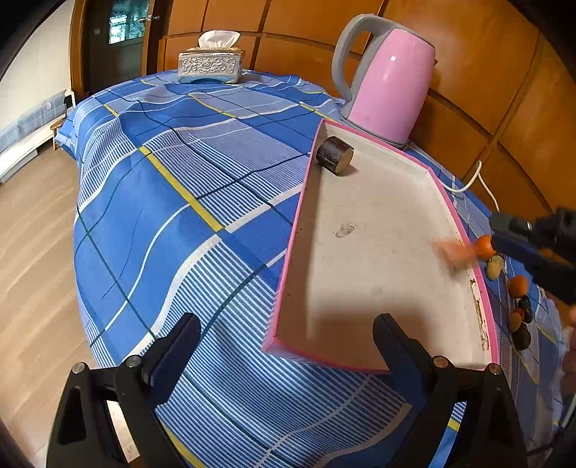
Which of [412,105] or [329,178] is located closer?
[329,178]

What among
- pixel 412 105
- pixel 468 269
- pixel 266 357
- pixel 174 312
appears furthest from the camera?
pixel 412 105

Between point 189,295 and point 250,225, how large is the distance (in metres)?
0.07

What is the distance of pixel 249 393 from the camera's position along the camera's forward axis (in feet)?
0.41

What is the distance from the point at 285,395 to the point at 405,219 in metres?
0.20

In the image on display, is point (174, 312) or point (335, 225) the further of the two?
point (335, 225)

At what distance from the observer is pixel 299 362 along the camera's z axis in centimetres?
11.5

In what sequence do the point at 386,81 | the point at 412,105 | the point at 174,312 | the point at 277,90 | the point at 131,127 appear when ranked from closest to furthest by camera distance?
the point at 174,312 → the point at 131,127 → the point at 386,81 → the point at 412,105 → the point at 277,90

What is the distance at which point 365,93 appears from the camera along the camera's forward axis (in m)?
0.29

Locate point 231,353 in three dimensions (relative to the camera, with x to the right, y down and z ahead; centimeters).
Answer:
(-3.5, 6.5, 12.6)

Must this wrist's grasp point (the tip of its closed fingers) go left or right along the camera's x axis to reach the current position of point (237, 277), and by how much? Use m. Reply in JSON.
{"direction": "left", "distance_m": 0.030}

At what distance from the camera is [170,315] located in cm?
14.3

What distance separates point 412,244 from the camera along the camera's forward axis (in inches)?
7.57

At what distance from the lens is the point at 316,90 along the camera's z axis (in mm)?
484

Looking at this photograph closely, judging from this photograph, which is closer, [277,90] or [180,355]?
[180,355]

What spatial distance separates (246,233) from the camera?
15.4 cm

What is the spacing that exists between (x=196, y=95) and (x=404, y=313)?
489mm

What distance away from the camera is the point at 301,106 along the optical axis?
14.41 inches

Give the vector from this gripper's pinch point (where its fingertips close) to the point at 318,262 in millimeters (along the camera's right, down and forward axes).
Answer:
(22, -26, 22)

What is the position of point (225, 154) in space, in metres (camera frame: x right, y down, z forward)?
(-0.064, -0.102, 0.211)

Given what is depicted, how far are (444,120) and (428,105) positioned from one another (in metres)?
0.05

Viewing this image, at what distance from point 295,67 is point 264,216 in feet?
2.13

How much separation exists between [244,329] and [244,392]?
0.159 feet

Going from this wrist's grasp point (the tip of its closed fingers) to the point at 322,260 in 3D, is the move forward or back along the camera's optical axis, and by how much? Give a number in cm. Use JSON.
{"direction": "forward", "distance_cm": 2.3}

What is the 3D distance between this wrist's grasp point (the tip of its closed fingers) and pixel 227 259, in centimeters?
4.9

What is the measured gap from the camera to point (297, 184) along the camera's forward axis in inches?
7.99

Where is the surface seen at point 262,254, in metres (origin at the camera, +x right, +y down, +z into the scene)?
(-0.016, 0.003, 0.146)
